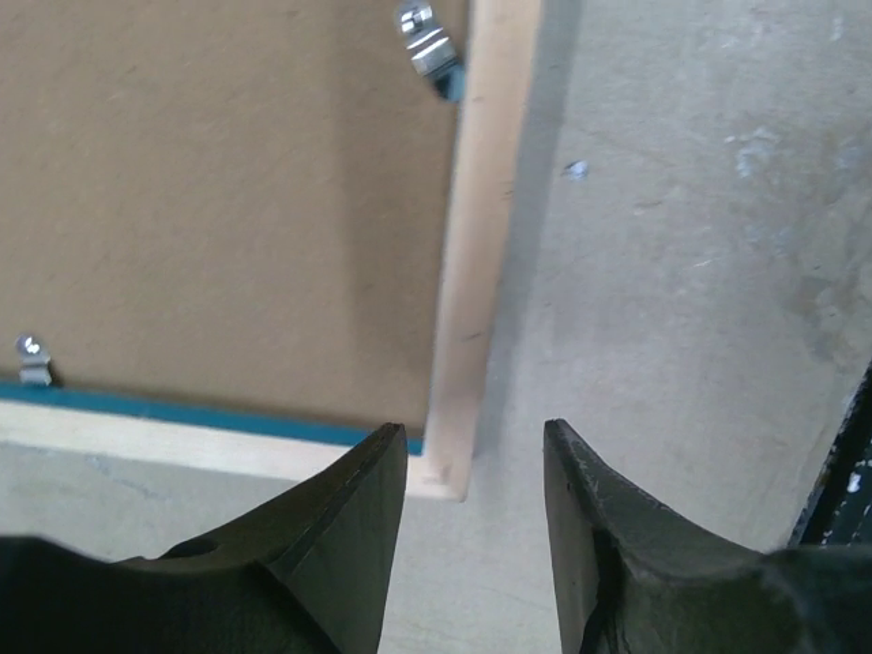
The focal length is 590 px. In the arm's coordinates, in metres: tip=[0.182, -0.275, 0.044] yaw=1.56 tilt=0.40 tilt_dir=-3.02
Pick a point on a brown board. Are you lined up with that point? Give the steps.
Brown board: at (185, 153)
Going straight down, the gripper lands at: (480, 403)
Gap right in the image ≈ -0.071 m
Gap up in the image ≈ 0.064 m
Image right, in the arm's axes = (cos(yaw), sin(yaw)) = (cos(1.56), sin(1.56)) = (0.011, 1.000)
Image up, in the arm's axes = (-sin(yaw), cos(yaw)) = (-1.000, 0.011)
Move = gap right · image right + gap up · image up = -0.071 · (0.011, 1.000) + 0.064 · (-1.000, 0.011) = (-0.065, -0.070) m
New position = tip + move = (0.182, -0.275) + (-0.065, -0.070) = (0.117, -0.345) m
Distance to move = √((-0.065)² + (-0.070)²) = 0.096 m
Lined up (within 0.02 m)? 0.096 ≥ 0.02, so no
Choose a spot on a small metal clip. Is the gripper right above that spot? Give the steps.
Small metal clip: at (29, 348)
Going straight down, the gripper lands at: (480, 403)
Gap right in the image ≈ -0.130 m
Gap up in the image ≈ 0.010 m
Image right, in the arm's axes = (cos(yaw), sin(yaw)) = (cos(1.56), sin(1.56)) = (0.011, 1.000)
Image up, in the arm's axes = (-sin(yaw), cos(yaw)) = (-1.000, 0.011)
Move = gap right · image right + gap up · image up = -0.130 · (0.011, 1.000) + 0.010 · (-1.000, 0.011) = (-0.011, -0.130) m
New position = tip + move = (0.182, -0.275) + (-0.011, -0.130) = (0.171, -0.405) m
Distance to move = √((-0.011)² + (-0.130)²) = 0.130 m
Lined up (within 0.02 m)? 0.130 ≥ 0.02, so no
